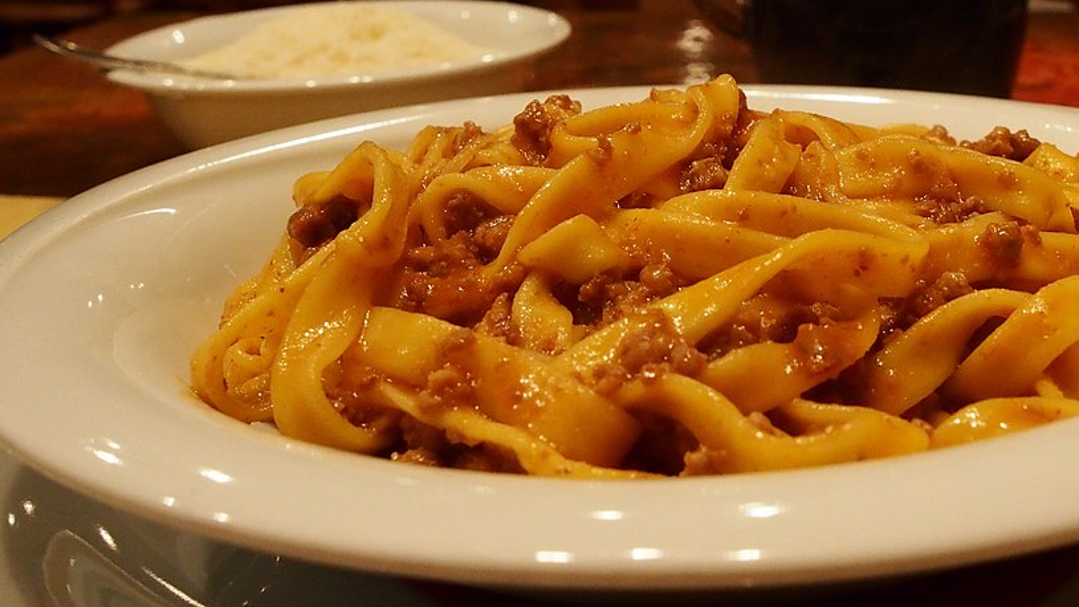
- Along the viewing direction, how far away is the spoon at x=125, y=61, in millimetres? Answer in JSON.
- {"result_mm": 561}
